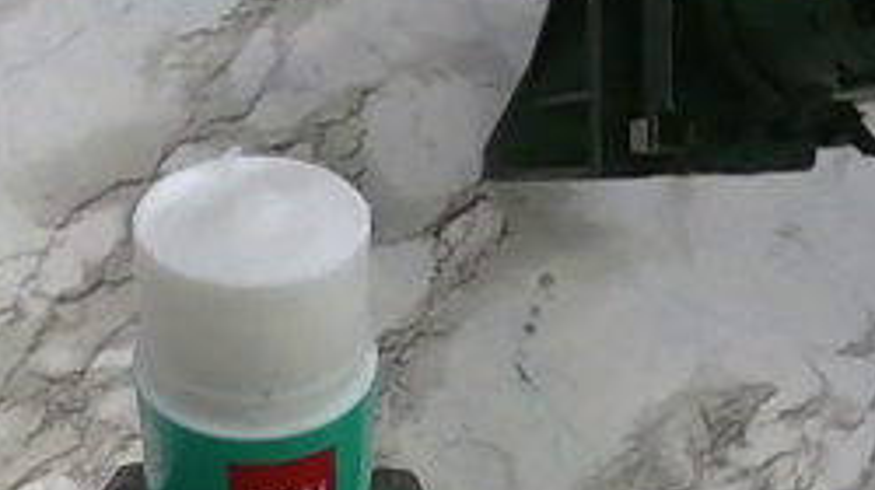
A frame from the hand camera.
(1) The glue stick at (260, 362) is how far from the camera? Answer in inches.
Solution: 4 in
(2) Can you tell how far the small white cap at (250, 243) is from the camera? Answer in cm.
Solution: 10 cm
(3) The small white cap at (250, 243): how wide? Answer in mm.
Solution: 17 mm
